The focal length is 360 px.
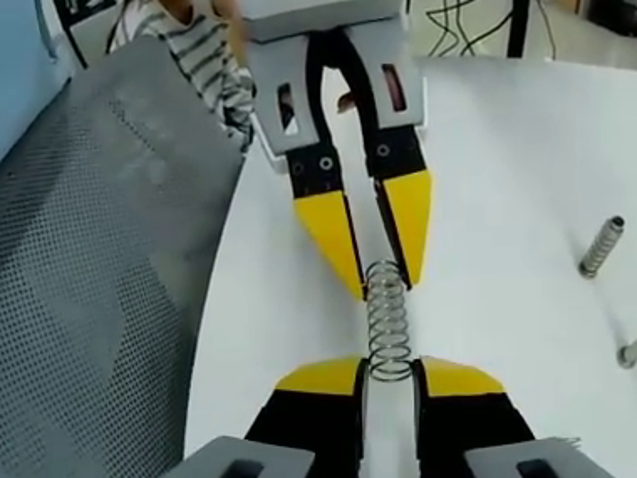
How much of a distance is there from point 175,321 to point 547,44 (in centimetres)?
347.9

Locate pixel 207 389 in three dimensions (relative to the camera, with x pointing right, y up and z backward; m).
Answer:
(-0.076, -0.098, -0.211)

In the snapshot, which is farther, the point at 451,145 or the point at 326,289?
the point at 451,145

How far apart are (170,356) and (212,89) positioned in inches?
28.35

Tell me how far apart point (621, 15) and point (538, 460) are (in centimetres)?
514.2

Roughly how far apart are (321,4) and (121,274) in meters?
0.216

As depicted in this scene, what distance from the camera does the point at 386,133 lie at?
5.67 inches

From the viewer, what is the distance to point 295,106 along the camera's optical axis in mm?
149

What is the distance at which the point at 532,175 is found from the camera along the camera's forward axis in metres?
0.288

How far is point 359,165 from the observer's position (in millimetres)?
331

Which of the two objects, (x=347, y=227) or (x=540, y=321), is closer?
(x=347, y=227)

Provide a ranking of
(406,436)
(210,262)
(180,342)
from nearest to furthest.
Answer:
(406,436) → (180,342) → (210,262)

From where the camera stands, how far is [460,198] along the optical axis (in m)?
0.283

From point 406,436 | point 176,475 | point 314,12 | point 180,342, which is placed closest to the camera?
point 176,475

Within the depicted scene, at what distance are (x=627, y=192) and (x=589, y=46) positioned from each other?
11.694 ft

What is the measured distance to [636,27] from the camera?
8.070 ft

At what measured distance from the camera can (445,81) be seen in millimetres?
430

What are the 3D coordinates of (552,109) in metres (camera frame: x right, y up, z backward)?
(0.293, 0.162, -0.358)

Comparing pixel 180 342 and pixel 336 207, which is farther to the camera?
pixel 180 342

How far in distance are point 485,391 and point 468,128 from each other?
33.6 cm

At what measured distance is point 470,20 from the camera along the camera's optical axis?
251.7cm

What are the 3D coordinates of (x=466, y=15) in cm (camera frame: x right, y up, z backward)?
(132.4, 209.8, -264.4)

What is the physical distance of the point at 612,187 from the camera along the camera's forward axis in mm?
260
